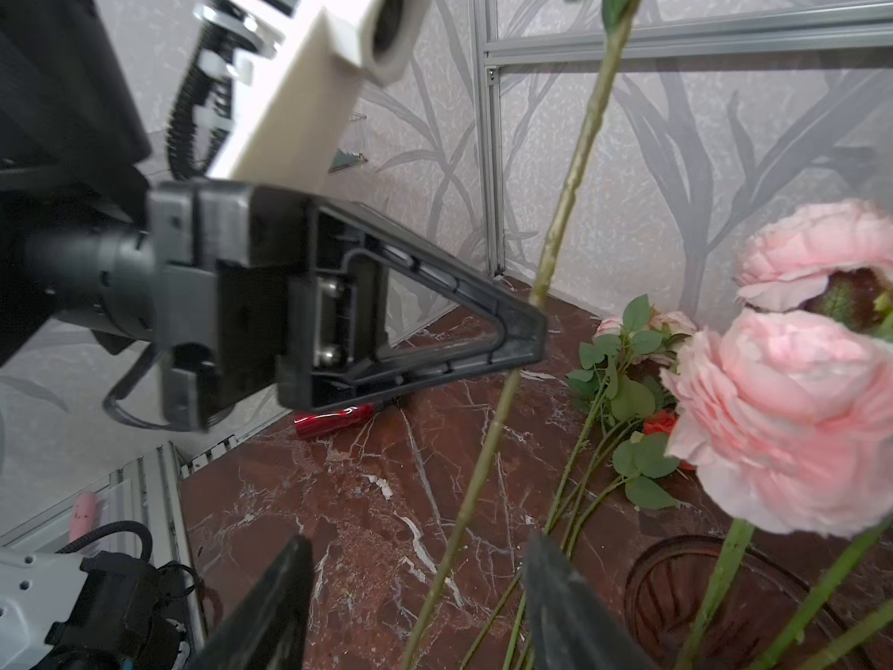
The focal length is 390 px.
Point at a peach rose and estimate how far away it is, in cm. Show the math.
Position in the image: (797, 395)
Endpoints: (791, 531), (800, 311)
Apparent size = sqrt((800 - 791)^2 + (531 - 311)^2) = 220 px
Real size ≈ 7.3 cm
Distance from the camera = focal length * real size / apparent size = 390 * 7.3 / 220 = 12.9 cm
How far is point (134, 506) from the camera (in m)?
0.564
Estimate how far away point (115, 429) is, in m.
0.598
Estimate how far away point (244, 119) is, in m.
0.116
